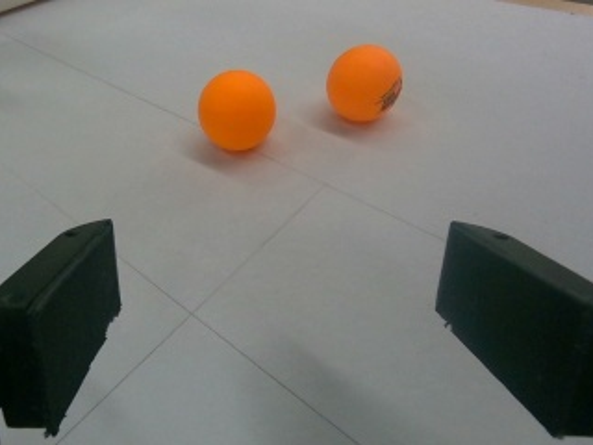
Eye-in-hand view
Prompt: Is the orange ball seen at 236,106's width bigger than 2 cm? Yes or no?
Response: yes

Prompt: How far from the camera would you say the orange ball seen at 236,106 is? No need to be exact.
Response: 19 cm

